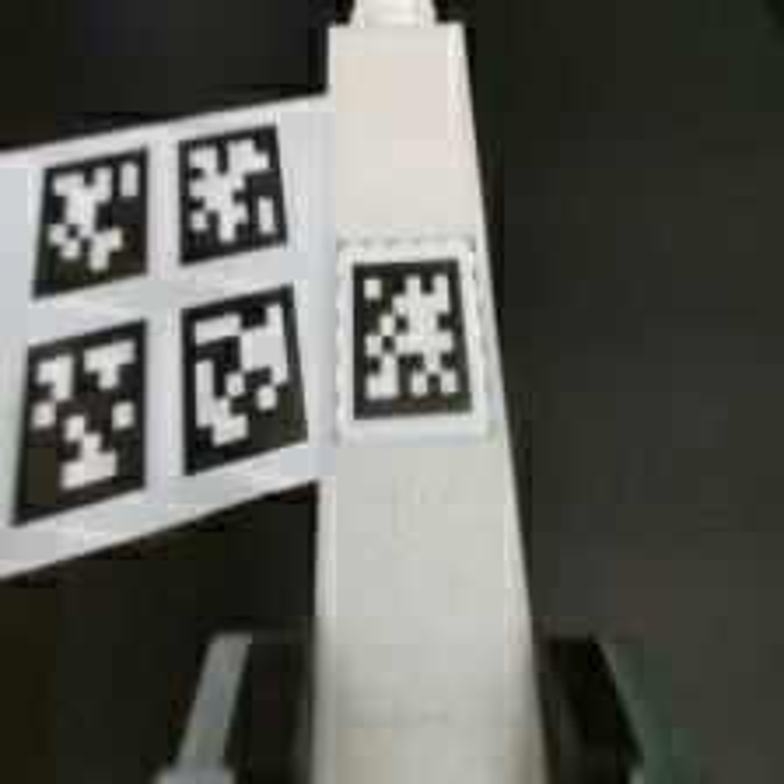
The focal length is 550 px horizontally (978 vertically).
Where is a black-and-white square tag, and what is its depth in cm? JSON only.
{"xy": [243, 372], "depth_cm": 23.0}
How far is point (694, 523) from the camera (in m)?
0.21
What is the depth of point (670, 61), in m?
0.31
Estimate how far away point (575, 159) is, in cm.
28.2
